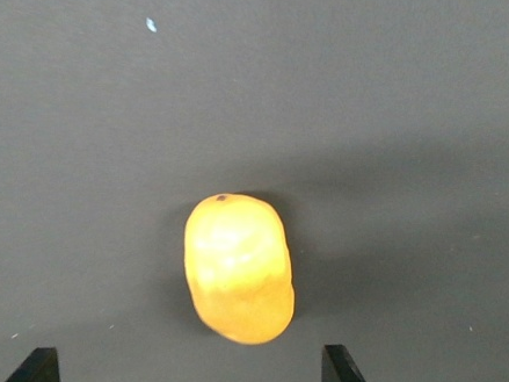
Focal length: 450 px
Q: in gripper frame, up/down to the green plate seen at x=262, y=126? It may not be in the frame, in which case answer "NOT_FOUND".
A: NOT_FOUND
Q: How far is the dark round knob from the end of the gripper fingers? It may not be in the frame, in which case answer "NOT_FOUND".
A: NOT_FOUND
